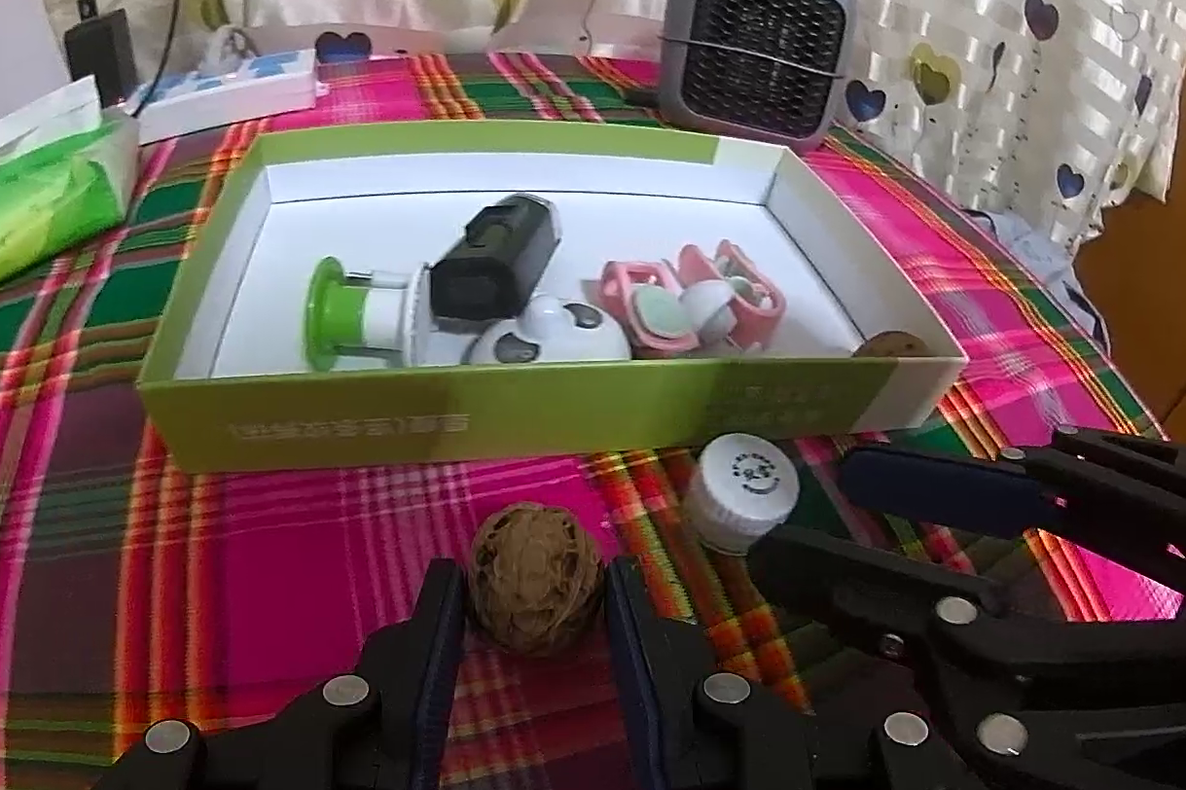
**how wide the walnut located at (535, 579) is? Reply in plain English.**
That'd be about 2.6 cm.

